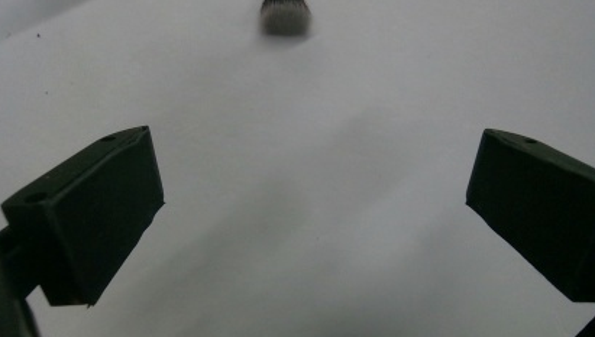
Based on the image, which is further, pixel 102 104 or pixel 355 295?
pixel 102 104

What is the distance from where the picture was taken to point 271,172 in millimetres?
150

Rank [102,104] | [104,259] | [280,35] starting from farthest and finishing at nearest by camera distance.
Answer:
1. [280,35]
2. [102,104]
3. [104,259]

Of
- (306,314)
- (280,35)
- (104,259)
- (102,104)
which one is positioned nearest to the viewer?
(104,259)

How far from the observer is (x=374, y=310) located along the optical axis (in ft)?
0.44

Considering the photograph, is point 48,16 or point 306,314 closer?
point 306,314

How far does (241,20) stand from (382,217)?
0.13m

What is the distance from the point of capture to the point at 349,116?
163 mm

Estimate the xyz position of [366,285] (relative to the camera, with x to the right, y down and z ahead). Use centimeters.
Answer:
(3.0, 5.1, 13.6)

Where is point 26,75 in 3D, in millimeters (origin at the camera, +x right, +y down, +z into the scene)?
(-140, -48, 159)

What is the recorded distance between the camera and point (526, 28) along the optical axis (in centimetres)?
18.7

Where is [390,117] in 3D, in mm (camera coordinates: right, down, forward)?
(48, -27, 164)

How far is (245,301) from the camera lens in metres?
0.13

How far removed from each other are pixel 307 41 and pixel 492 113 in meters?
0.11

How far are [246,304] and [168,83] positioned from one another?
0.12 metres

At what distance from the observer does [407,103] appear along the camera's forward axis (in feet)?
0.55

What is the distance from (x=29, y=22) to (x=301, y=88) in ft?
0.51

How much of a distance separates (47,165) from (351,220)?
0.14 m

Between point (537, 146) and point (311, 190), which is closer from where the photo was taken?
point (537, 146)

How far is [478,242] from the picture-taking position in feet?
0.48

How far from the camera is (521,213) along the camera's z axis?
74 millimetres

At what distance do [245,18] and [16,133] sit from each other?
130 millimetres

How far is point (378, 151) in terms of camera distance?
0.516ft
